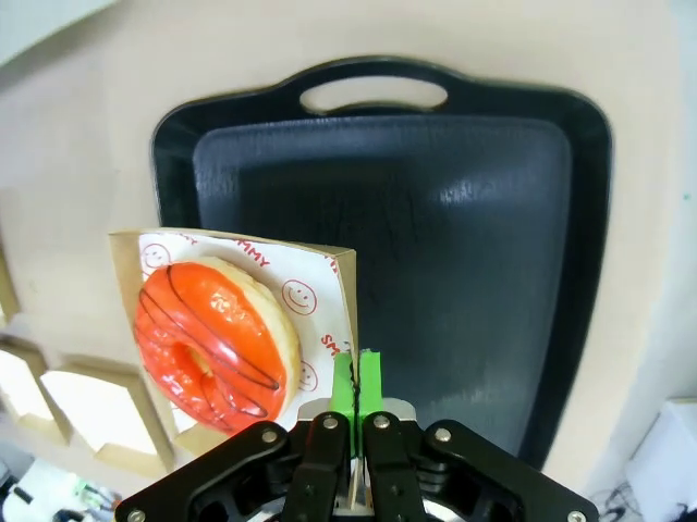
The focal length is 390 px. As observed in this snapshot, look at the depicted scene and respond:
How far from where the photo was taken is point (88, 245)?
29.6 centimetres

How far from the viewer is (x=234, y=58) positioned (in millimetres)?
226

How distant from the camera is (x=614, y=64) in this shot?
0.629 feet

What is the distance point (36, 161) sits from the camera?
0.27 meters

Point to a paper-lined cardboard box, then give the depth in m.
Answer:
(317,283), 0.157 m

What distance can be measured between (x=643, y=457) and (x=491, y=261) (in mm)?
1856

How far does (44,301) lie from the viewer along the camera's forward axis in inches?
13.12

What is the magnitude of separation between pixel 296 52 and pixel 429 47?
0.270 feet

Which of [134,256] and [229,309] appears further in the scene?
[134,256]

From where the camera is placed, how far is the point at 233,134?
24.1 centimetres

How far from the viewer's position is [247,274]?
16.5 cm

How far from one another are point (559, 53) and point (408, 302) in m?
0.20

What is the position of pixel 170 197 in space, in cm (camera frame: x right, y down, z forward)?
(-12.0, -4.9, 24.4)

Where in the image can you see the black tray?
(436,208)

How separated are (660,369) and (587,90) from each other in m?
1.54

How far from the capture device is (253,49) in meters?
0.22

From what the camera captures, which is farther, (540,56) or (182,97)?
(182,97)

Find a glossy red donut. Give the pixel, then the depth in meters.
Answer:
(212, 338), 0.157 meters

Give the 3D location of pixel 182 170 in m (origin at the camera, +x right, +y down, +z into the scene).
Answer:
(-0.113, -0.068, 0.247)

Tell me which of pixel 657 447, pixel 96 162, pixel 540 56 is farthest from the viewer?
pixel 657 447
